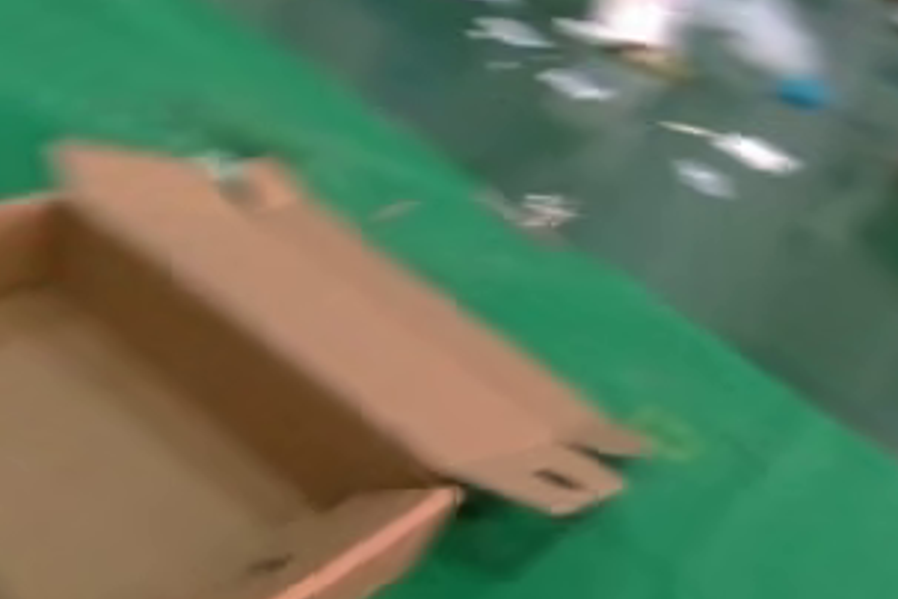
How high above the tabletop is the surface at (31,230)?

0.034m

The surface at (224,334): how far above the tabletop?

0.039m

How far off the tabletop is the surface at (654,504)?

0.000m

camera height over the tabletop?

0.313m

